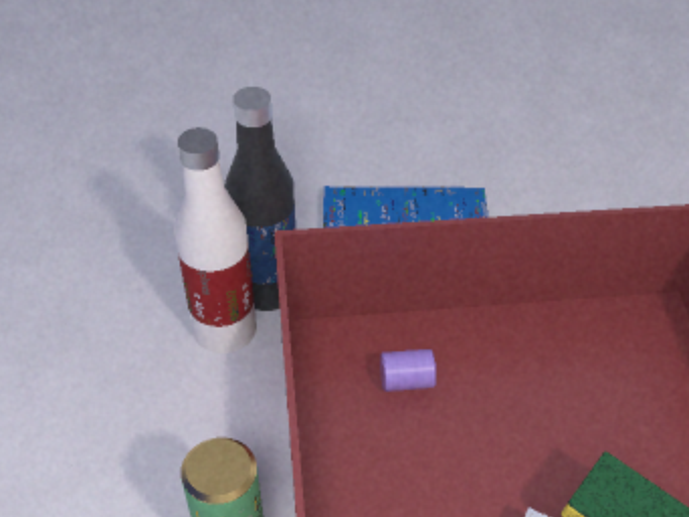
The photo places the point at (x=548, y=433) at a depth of eighty-four centimetres.
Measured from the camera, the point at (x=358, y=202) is one hundred two centimetres away.
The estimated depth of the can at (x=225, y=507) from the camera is sixty-six centimetres.
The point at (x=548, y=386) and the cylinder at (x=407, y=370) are fourteen centimetres apart.
